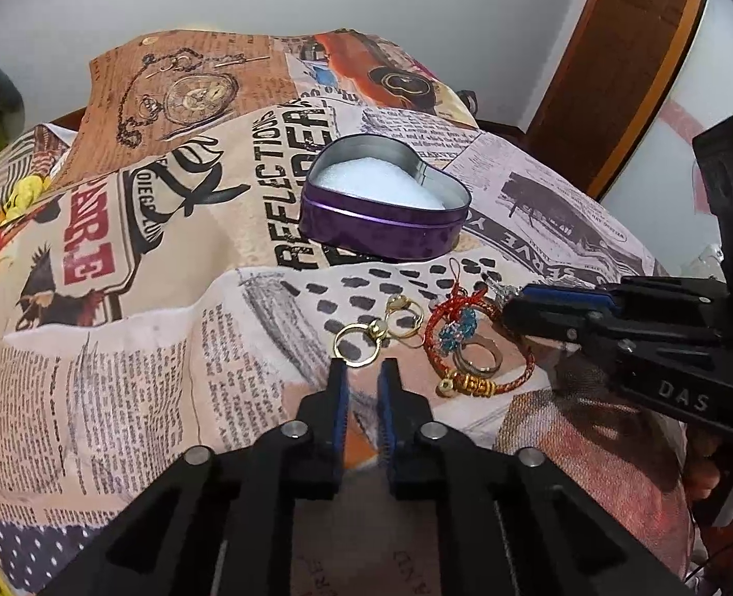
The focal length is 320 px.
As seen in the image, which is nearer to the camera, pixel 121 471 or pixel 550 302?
pixel 121 471

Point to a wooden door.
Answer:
[619, 70]

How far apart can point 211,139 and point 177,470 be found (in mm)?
307

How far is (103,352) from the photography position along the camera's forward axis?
0.111m

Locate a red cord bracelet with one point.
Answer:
[433, 335]

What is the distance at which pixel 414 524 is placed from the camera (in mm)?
79

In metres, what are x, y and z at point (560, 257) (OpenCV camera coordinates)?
(0.151, -0.030, 0.213)

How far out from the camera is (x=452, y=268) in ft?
0.603

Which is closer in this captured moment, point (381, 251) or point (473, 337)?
point (473, 337)

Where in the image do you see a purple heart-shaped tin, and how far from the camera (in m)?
(383, 225), 0.160 m

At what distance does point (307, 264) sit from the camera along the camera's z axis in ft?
0.528

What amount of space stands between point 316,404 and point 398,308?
2.89 inches

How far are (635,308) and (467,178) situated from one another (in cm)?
18.4

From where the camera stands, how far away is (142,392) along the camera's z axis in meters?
0.109

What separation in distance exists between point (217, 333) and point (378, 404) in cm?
7.1

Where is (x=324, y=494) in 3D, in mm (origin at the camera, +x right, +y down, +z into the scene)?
(-10, 47, 66)

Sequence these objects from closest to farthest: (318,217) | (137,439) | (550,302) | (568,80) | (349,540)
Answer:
(349,540)
(137,439)
(550,302)
(318,217)
(568,80)

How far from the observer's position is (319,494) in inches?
2.58

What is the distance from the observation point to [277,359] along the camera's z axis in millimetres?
119

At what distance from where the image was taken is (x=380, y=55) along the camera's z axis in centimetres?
57.6
